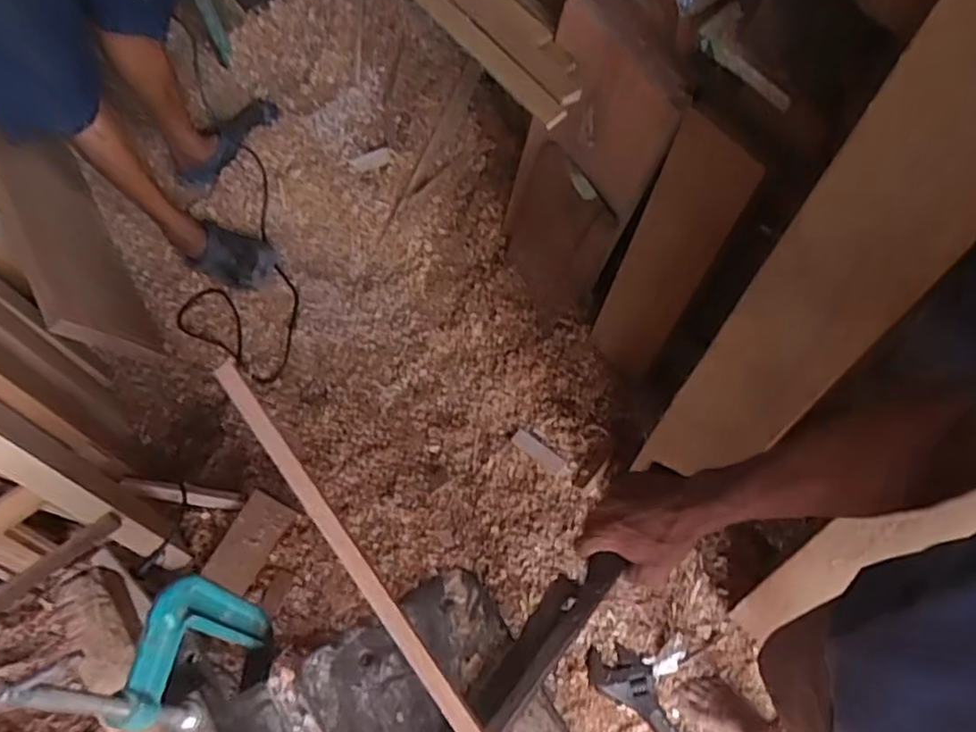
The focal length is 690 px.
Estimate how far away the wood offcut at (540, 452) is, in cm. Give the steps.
Opposite edges: (514, 433), (566, 475)
True size ≈ 13.8 cm
Size in pixels = √((566 − 514)² + (475 − 433)²) = 67 px
Distance from the camera = focal length × true size ÷ size in pixels = 690 × 13.8 ÷ 67 = 142.1 cm
